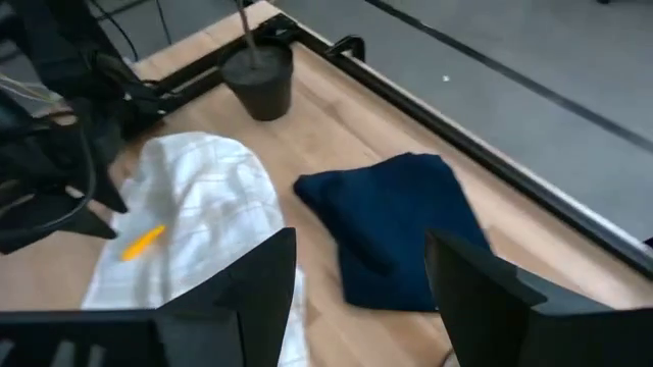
The approach-axis offset between the TCP and the dark navy cloth at pixel (x=389, y=200) is 340 mm.
For alignment with the dark navy cloth at pixel (x=389, y=200), the direction of travel is right.
